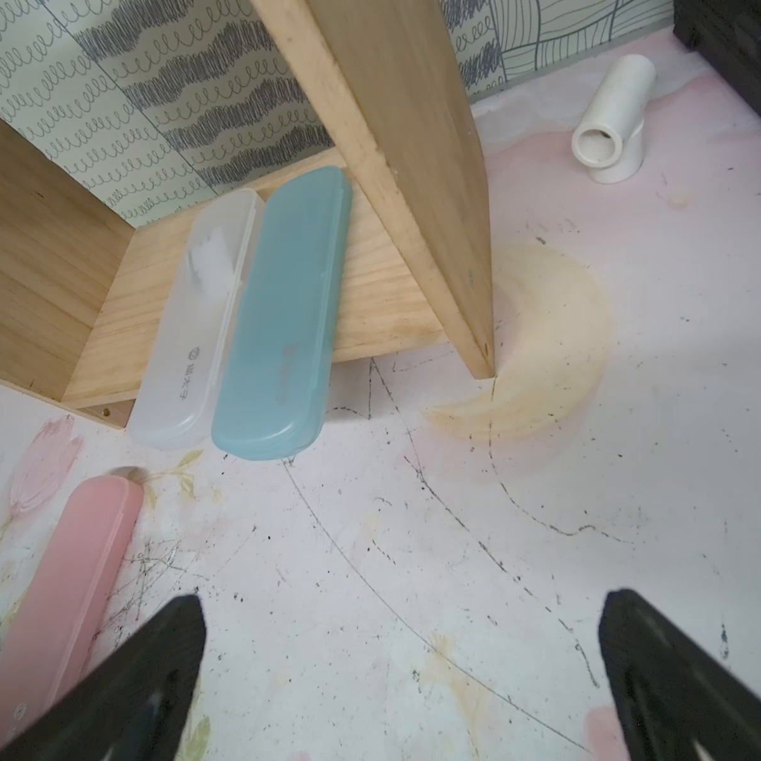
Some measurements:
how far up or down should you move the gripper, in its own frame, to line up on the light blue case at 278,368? 2.9 centimeters down
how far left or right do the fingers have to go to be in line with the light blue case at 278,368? 7.5 centimeters to the left
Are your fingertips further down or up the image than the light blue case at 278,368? down
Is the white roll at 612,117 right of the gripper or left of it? right
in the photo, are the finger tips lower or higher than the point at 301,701 higher
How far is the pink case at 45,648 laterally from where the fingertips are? 27.5 centimeters to the left
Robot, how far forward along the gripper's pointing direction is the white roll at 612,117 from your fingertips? 25.3 centimeters
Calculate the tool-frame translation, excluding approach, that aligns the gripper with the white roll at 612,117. 13.7 centimeters to the right; 10.2 centimeters up
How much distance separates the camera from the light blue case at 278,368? 26.5 centimeters
